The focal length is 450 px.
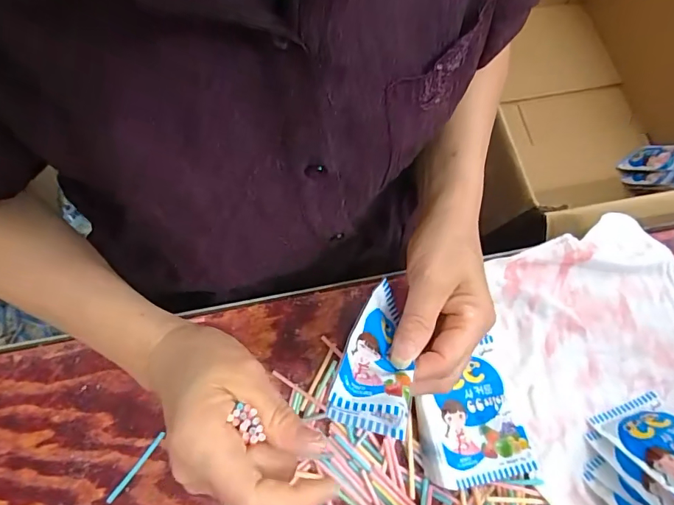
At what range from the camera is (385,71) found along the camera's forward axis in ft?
0.806

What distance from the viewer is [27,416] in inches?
13.82

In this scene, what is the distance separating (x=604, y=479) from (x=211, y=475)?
32.6 cm

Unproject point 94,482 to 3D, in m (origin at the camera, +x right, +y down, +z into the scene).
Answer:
(-0.190, 0.180, 0.341)

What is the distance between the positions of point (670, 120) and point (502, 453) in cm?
69.0

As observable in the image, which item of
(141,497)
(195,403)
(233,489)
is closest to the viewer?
(233,489)

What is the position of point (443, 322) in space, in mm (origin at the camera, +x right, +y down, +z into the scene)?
(68, 45, 293)

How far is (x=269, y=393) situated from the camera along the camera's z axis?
9.09 inches

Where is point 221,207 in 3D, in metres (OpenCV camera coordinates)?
(-0.075, -0.029, 0.282)

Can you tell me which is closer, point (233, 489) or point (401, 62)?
point (233, 489)

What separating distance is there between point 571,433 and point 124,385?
0.371m

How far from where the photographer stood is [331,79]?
0.236 meters

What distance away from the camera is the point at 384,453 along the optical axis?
0.357 metres

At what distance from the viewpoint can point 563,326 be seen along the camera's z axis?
0.402m

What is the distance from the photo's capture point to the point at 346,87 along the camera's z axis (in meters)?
0.243

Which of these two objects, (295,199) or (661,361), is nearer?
(295,199)

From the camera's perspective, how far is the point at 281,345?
386 millimetres

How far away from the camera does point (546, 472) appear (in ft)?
1.170

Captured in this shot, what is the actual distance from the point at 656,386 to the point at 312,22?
40.7 cm

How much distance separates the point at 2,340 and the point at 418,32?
811 millimetres

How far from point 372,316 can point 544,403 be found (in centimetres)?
18.8

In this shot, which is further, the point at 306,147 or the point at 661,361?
the point at 661,361

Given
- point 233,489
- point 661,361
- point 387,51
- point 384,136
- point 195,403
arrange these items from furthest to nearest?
point 661,361 > point 384,136 > point 387,51 > point 195,403 > point 233,489
